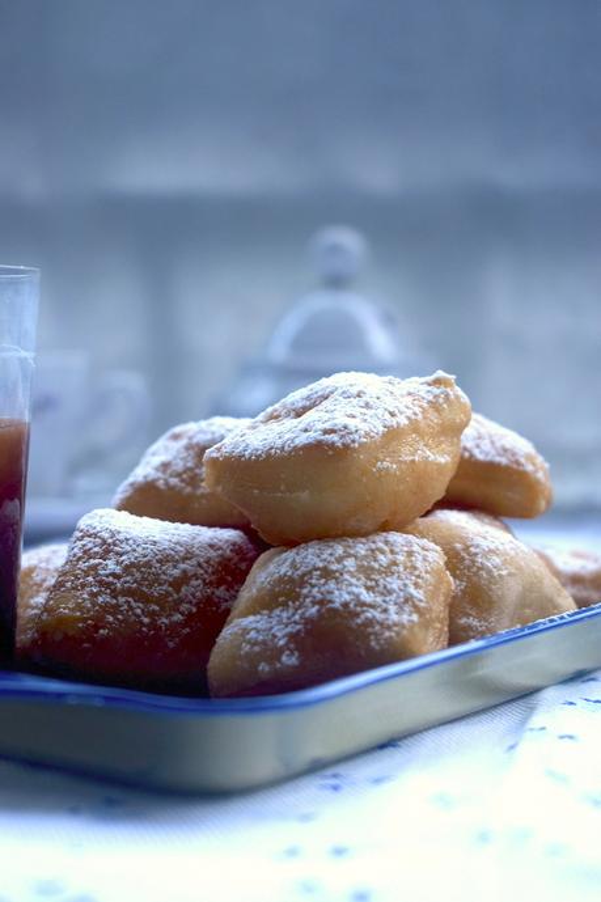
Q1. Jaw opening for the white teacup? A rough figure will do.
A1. ~71 mm

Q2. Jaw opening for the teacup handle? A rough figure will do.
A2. ~29 mm

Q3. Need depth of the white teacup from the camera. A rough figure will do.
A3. ~1025 mm

